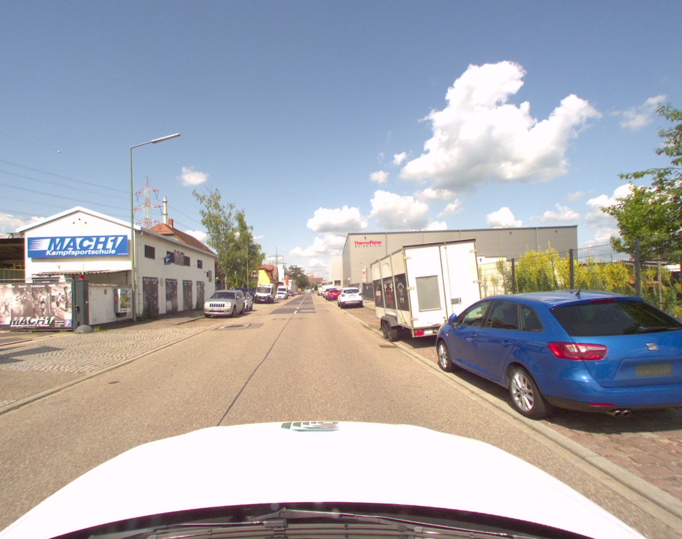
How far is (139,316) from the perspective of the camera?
1652cm

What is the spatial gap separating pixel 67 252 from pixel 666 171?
22.7 m

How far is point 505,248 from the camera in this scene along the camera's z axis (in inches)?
2370

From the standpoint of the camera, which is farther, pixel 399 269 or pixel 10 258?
pixel 10 258

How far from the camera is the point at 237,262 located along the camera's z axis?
39693 mm

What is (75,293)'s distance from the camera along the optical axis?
12.3m

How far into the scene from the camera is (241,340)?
37.0 feet

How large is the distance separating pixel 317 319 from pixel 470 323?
1374cm

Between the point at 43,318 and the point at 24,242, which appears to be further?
the point at 24,242

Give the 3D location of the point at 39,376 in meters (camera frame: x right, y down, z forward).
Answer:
(-5.99, 2.08, 6.30)

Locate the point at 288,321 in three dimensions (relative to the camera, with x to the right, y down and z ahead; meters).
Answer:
(-2.78, 2.61, 17.60)

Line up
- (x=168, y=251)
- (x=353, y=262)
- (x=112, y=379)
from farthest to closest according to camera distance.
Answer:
1. (x=353, y=262)
2. (x=168, y=251)
3. (x=112, y=379)

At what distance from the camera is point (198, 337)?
494 inches

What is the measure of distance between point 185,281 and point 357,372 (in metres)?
20.0

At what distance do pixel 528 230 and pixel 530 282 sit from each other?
5003 centimetres

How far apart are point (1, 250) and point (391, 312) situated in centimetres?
2370

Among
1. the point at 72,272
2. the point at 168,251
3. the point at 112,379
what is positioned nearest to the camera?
the point at 112,379

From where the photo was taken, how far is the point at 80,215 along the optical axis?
16.3m

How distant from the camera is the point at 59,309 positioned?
1227cm

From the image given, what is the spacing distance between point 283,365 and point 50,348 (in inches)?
289

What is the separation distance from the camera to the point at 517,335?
14.9 feet

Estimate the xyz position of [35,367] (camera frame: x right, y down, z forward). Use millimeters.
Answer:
(-6777, 2130, 7027)

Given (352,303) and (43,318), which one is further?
(352,303)
